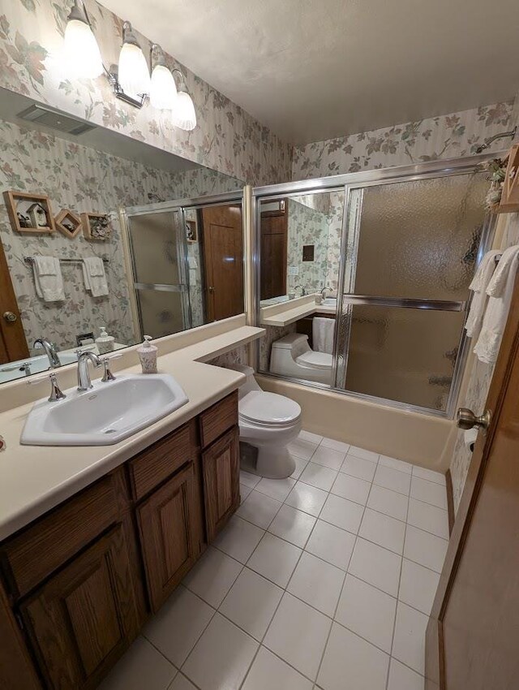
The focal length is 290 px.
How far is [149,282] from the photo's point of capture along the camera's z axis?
5.10 feet

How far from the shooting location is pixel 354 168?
233 centimetres

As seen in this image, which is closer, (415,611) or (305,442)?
(415,611)

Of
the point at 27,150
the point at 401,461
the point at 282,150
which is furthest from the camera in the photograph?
the point at 282,150

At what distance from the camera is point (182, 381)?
49.0 inches

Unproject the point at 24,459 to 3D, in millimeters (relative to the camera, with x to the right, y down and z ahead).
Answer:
(-622, 302, 760)

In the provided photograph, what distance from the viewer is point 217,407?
3.84ft

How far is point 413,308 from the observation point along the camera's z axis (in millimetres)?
1776

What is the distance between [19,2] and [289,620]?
2.37 m

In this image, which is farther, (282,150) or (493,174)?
(282,150)

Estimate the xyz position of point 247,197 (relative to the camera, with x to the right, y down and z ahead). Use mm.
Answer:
(-84, -1053, 2053)

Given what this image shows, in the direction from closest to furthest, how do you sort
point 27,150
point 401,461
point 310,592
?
point 27,150, point 310,592, point 401,461

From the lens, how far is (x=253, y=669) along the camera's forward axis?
97 centimetres

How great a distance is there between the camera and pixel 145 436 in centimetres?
84

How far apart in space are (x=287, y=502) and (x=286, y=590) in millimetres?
456

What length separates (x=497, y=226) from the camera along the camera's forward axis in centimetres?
145

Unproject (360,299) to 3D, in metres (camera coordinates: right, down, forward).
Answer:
(0.67, -0.30, 1.91)

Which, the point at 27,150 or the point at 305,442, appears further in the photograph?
the point at 305,442

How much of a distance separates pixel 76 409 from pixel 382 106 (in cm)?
245

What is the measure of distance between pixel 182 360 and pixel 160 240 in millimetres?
686

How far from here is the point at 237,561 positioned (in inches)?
51.8

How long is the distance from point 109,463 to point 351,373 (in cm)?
172

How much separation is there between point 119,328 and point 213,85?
1498 mm
